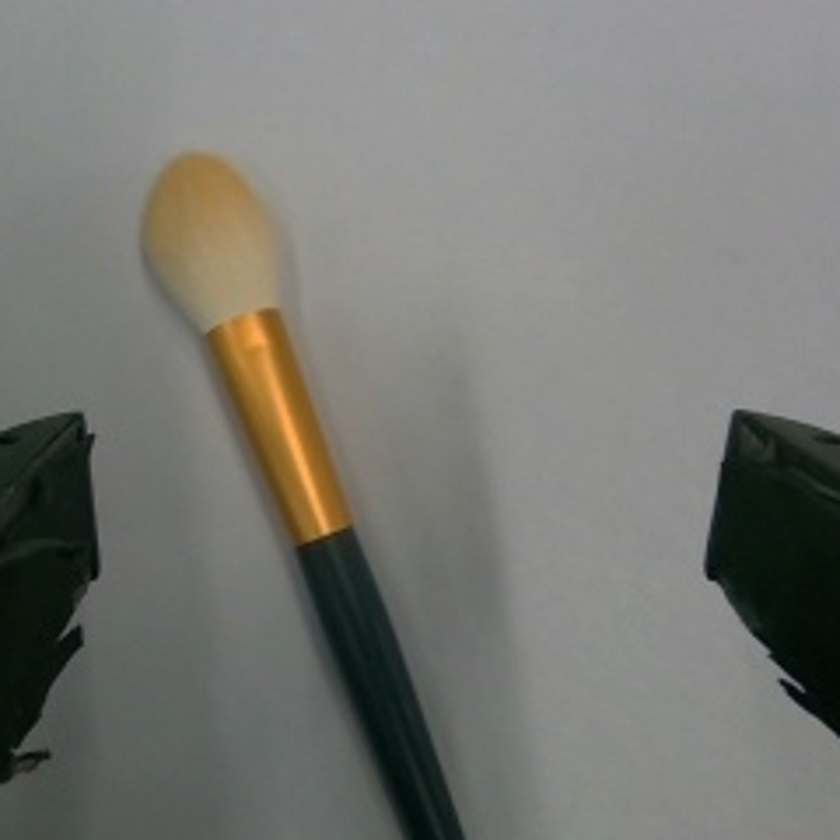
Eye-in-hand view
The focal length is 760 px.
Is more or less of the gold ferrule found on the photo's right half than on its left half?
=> less
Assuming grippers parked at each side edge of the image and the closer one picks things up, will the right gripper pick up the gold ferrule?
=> no
